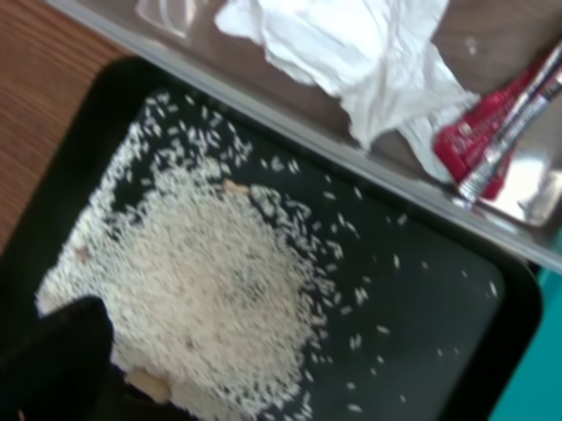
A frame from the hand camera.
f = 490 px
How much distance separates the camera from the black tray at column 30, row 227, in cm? 28.4 cm.
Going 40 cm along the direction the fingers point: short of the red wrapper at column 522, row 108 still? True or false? False.
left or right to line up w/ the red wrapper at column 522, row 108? Right.
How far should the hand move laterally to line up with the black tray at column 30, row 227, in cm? 18.5 cm to the left.
